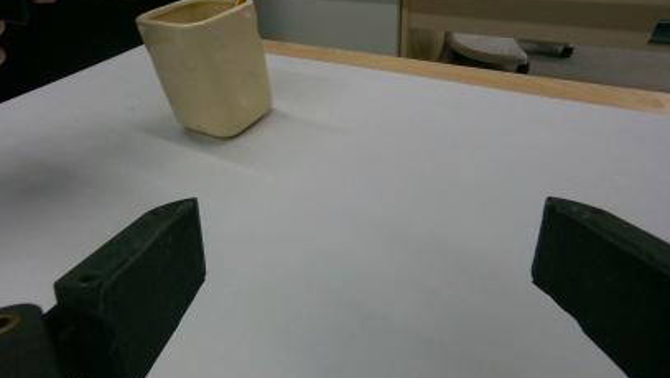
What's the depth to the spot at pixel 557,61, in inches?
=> about 70.6 inches
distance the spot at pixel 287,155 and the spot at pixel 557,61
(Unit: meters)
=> about 1.978 meters
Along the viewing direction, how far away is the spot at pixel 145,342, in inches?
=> about 2.6 inches
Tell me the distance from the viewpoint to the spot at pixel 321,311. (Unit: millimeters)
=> about 201 millimeters
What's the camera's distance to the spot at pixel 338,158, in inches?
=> about 12.2 inches
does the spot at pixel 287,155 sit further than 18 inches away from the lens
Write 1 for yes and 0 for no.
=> 0
